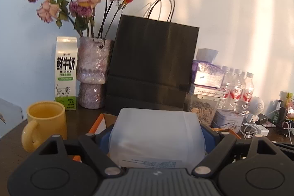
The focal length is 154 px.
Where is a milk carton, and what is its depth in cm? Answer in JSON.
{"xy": [66, 72], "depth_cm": 40.7}
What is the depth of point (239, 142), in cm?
8.8
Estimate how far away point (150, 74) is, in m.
0.475
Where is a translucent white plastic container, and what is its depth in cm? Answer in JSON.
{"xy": [156, 136], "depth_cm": 11.7}
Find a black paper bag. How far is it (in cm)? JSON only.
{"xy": [153, 62], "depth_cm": 46.8}
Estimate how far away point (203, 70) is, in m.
0.448
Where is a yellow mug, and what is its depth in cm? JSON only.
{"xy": [45, 123], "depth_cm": 23.6}
